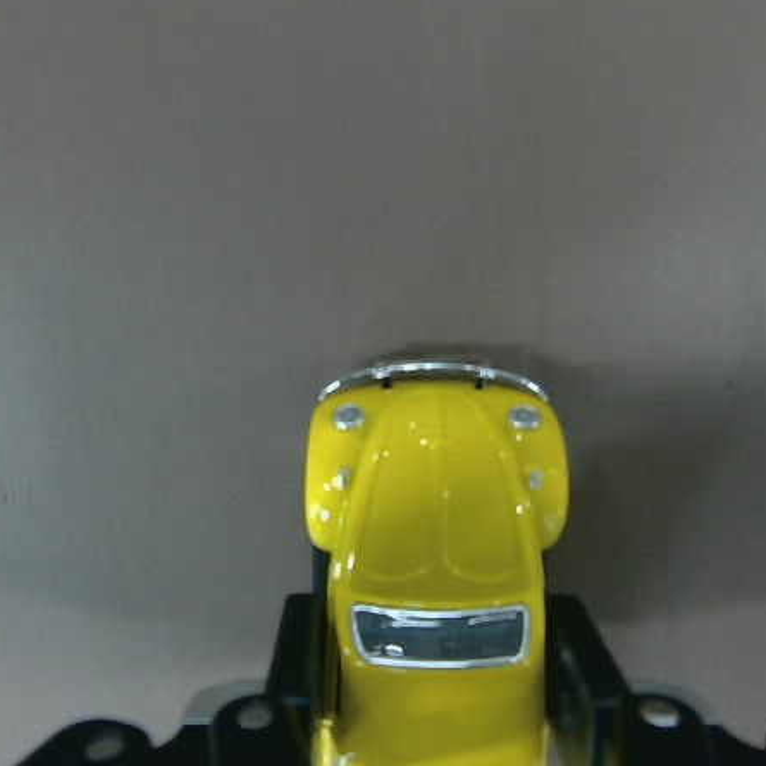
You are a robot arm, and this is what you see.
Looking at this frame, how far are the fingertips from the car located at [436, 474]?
Distance is 1.5 in.

